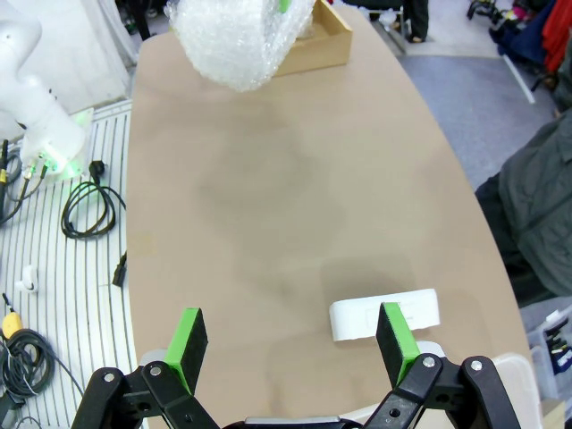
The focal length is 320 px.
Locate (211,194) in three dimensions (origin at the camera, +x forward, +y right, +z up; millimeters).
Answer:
(521, -121, 44)

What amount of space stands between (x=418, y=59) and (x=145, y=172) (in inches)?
86.59

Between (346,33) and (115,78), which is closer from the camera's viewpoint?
(346,33)

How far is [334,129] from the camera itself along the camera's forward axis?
1.879 ft

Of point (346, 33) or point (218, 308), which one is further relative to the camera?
point (346, 33)

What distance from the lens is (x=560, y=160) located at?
43.1 centimetres

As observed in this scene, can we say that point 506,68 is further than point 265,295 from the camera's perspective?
Yes

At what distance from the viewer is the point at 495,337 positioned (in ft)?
1.35

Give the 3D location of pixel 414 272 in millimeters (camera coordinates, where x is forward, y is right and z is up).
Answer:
(461, 192, -76)

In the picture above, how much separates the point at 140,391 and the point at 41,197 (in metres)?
0.85

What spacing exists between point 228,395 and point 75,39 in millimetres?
1823

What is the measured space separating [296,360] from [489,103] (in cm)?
228.2

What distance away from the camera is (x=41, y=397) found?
0.48m

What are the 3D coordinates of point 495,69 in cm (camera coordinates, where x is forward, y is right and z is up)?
(206.5, 170.2, 123.5)

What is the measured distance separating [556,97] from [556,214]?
2618 millimetres

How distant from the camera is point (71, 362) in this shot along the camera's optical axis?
0.53m

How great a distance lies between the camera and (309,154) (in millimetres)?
549

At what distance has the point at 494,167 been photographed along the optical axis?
165.8 cm

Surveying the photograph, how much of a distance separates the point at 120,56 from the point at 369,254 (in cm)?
211.1

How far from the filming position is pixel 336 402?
15.25 inches

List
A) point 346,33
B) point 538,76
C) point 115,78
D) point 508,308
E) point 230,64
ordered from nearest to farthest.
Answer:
point 230,64 < point 508,308 < point 346,33 < point 115,78 < point 538,76

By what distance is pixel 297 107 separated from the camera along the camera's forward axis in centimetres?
59.6

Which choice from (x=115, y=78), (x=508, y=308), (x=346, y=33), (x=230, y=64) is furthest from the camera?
(x=115, y=78)
